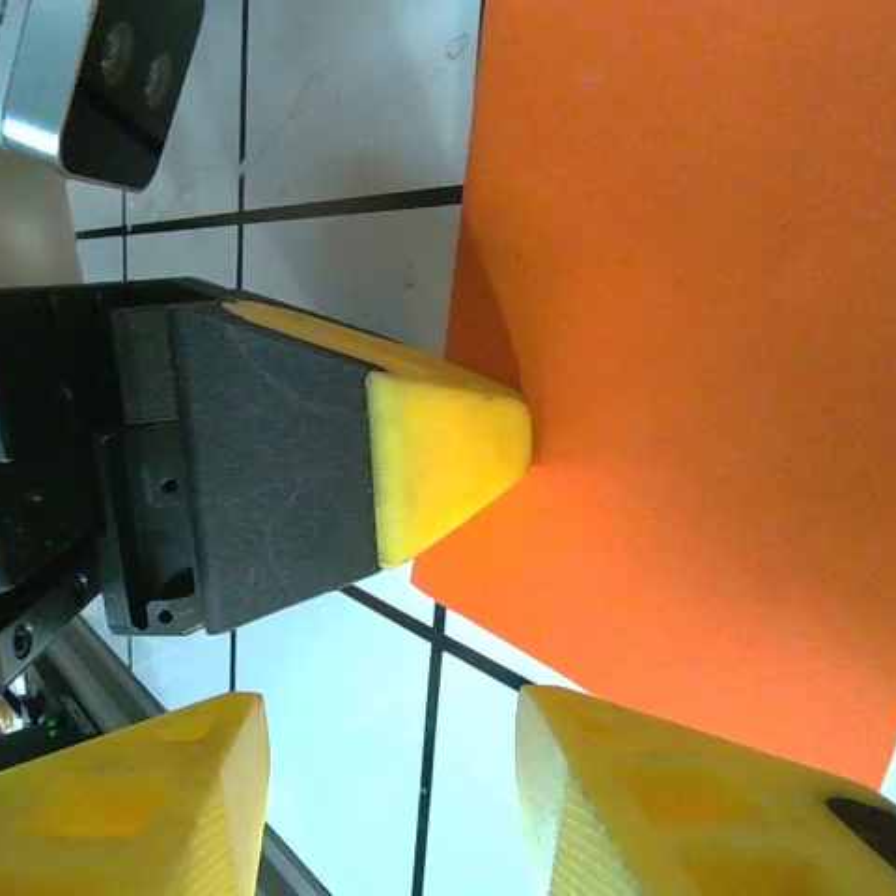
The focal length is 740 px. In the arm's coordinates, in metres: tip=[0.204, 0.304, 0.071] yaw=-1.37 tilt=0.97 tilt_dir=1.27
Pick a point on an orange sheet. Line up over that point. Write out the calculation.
Orange sheet: pixel (715, 241)
Spot straight below the gripper: (656, 636)
Error right in the image ~ 0.012 m
Error up in the image ~ 0.066 m
Image right, in the arm's axes = (cos(yaw), sin(yaw)) = (cos(-1.37), sin(-1.37)) = (0.199, -0.980)
Image up, in the arm's axes = (-sin(yaw), cos(yaw)) = (0.980, 0.199)
Move = error right * image right + error up * image up = 0.012 * (0.199, -0.980) + 0.066 * (0.980, 0.199) = (0.067, 0.001) m
Goal = tip + move = (0.204, 0.304) + (0.067, 0.001) = (0.271, 0.305) m
Distance to move = sqrt(0.067**2 + 0.001**2) = 0.067 m
Lined up already (within 0.02 m)? 0.067 >= 0.02, so no
